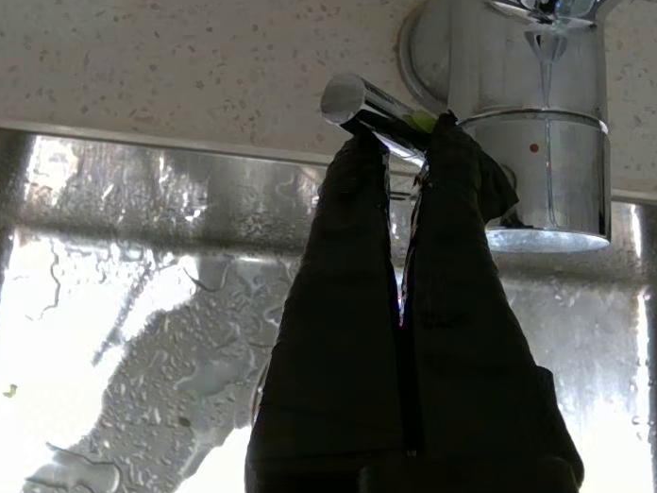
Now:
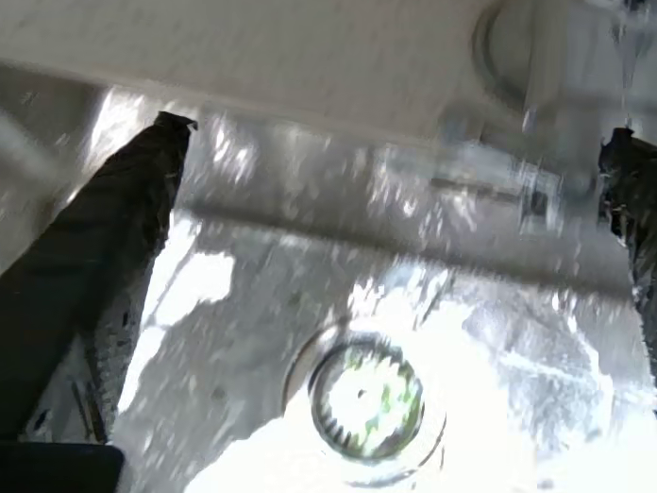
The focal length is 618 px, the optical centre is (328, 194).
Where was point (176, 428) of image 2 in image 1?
[143, 464]
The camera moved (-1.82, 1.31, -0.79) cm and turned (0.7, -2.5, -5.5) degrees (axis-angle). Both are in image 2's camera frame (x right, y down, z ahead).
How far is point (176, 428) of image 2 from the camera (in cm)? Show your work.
Match in image 1: (143, 464)
Lens distortion: small
Corrected for the turn = (143, 464) rotated by (-0.7, 2.5, 5.5) degrees = (146, 452)
Disparity in x = 146 − 176 = -30 px
Pixels from centre = 146 − 328 = -182 px
Depth = (focal length × move right − pixels from centre × move ahead) / disparity = (618 × (-1.82) − (-182) × (-0.79)) / (-30) = (-1124.76 − 143.78) / (-30) = -1268.54 / (-30) = 42.3 cm
